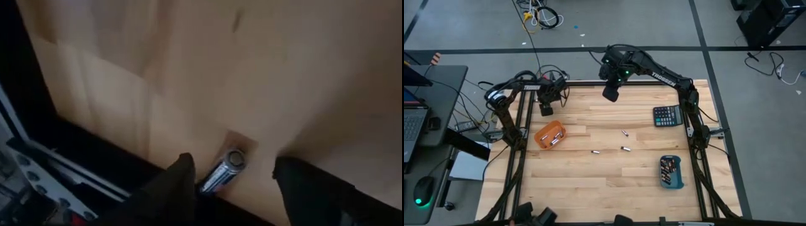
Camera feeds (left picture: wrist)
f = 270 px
how far between pixel x=267, y=56 and the battery located at x=224, y=171
Answer:
approx 5.5 centimetres
Next, the distance between pixel x=90, y=114 and pixel x=272, y=43.
Answer:
Around 10.0 centimetres.
Please report the distance between the lens and the battery located at x=224, y=171.
Answer:
It's about 11.1 centimetres away.
Quick one: depth of pixel x=277, y=124?
Answer:
8.7 centimetres from the camera.
